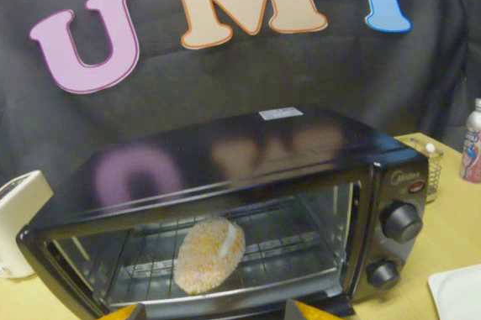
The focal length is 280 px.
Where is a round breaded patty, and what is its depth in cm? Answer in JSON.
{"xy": [208, 254], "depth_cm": 23.8}
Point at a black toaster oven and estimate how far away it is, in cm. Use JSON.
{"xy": [262, 157], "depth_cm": 20.7}
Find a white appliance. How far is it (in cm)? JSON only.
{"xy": [6, 224], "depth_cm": 37.1}
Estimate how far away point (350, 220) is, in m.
0.21
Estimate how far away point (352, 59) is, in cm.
53.0
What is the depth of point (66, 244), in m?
0.20
